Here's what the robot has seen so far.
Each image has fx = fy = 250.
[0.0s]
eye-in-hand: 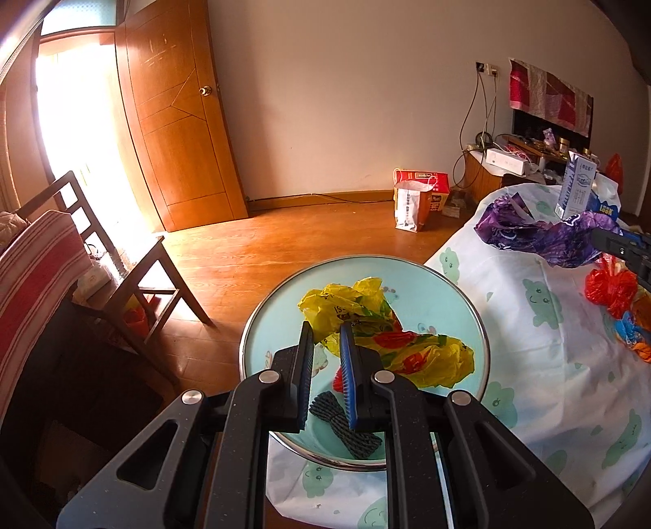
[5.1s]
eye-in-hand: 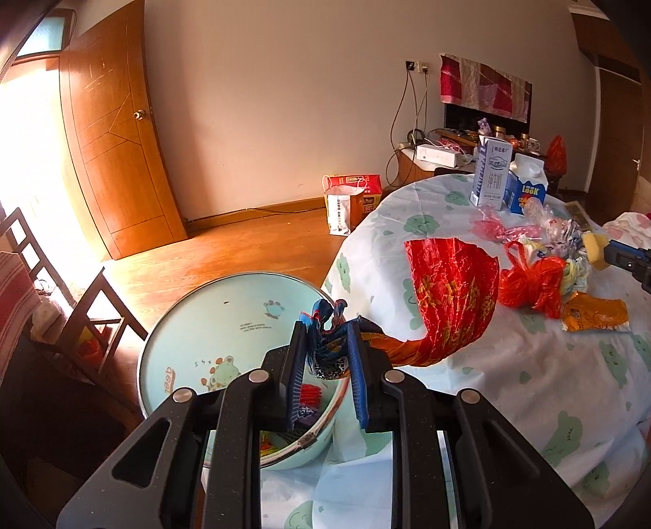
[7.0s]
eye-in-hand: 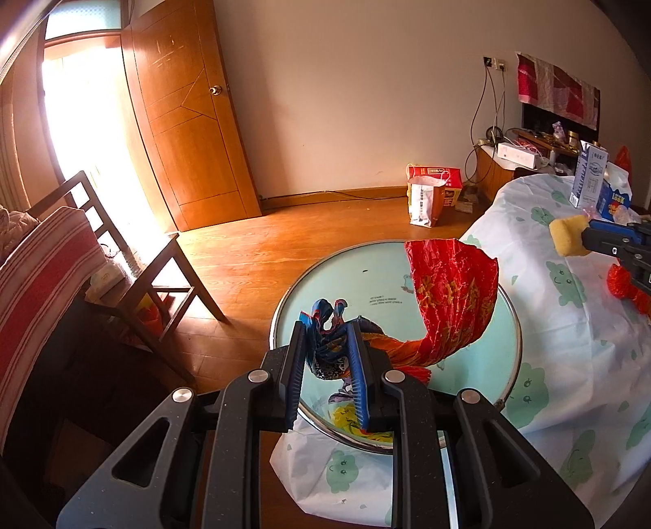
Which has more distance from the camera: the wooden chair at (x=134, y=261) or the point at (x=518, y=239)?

wooden chair at (x=134, y=261)

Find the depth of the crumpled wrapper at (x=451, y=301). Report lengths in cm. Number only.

12.0

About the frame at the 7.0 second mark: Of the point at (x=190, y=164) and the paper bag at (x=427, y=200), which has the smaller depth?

paper bag at (x=427, y=200)

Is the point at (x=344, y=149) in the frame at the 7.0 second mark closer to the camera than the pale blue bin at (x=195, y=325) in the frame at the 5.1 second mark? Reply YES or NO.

NO

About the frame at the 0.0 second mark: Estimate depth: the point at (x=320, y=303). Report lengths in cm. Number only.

12.0

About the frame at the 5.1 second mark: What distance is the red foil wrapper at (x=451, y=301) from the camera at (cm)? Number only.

11.9

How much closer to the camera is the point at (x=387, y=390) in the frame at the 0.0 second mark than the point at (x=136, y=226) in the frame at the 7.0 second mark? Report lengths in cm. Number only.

218.7

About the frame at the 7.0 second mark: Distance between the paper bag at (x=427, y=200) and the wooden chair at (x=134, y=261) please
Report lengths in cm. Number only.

139.0

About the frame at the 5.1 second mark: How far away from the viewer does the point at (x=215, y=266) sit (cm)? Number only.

133.2

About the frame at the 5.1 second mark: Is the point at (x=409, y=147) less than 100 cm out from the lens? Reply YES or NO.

NO

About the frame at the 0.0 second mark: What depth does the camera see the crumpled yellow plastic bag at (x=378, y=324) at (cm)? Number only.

13.0

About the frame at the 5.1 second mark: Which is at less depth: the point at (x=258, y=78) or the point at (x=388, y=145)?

point at (x=258, y=78)

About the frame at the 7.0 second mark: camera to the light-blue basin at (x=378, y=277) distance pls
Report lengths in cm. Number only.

30.3

